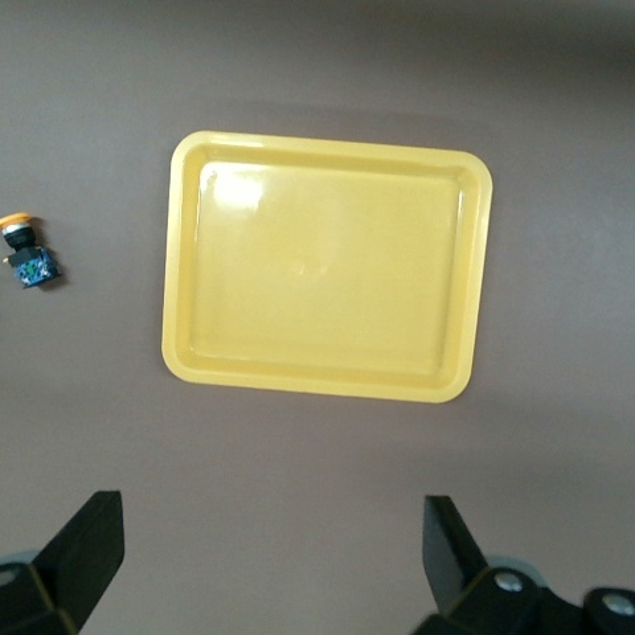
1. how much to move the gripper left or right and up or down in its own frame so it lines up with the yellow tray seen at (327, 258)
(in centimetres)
right by 3.2 cm and up by 8.0 cm
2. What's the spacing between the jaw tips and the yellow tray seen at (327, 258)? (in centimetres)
roughly 42.2 cm
